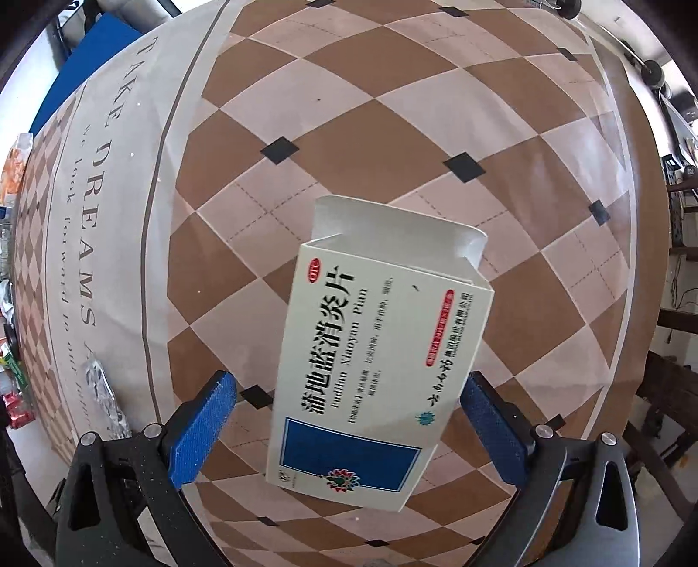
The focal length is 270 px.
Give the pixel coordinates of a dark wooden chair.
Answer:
(668,393)

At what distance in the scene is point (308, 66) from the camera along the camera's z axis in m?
0.146
